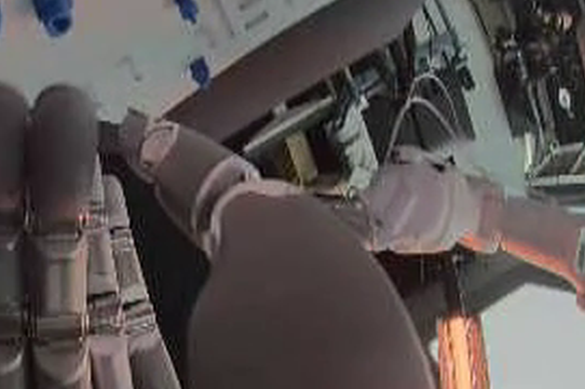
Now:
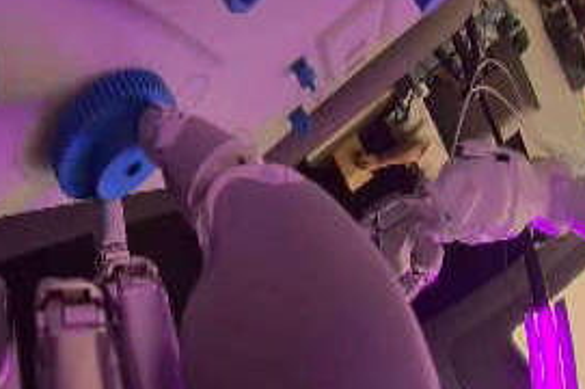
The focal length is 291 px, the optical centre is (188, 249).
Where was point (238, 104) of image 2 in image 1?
[115, 28]
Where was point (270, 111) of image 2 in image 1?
[161, 50]
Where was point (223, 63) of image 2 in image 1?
out of view
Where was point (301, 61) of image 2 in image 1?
out of view
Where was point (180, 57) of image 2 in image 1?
out of view
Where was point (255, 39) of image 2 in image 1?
out of view
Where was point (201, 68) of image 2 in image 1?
out of view
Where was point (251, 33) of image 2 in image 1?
out of view
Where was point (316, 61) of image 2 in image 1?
out of view
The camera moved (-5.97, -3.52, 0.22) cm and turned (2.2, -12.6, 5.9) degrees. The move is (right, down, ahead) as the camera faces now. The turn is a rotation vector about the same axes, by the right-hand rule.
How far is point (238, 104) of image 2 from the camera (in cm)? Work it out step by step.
In image 1: (115, 28)
Lens distortion: too large to triangulate
Depth ~ 20.0 cm
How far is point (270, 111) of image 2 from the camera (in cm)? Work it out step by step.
In image 1: (161, 50)
Lens distortion: too large to triangulate
Depth ~ 24.8 cm
